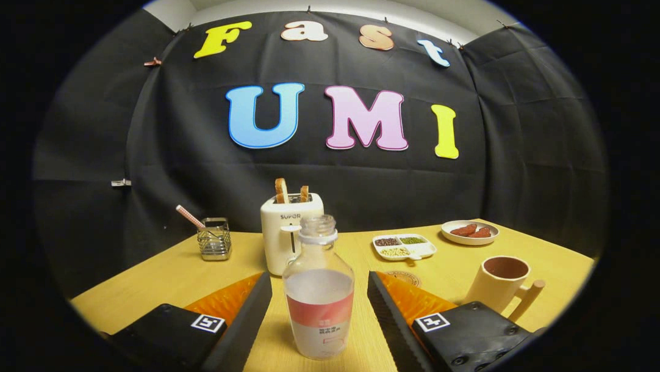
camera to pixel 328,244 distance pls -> 148mm from the camera.
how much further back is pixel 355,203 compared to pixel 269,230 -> Estimated 394mm.
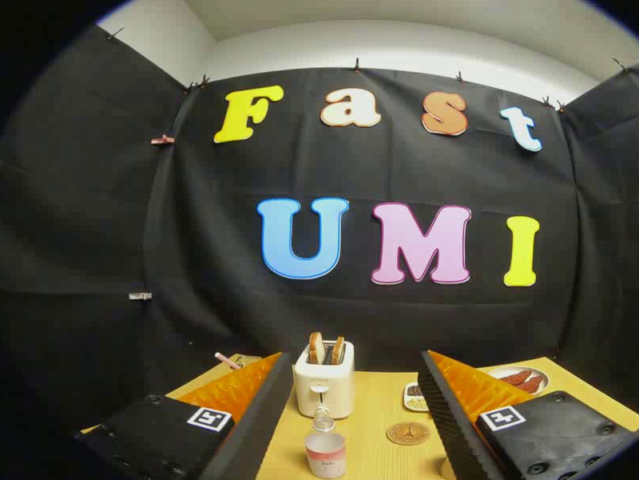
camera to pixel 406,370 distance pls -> 773mm from the camera.
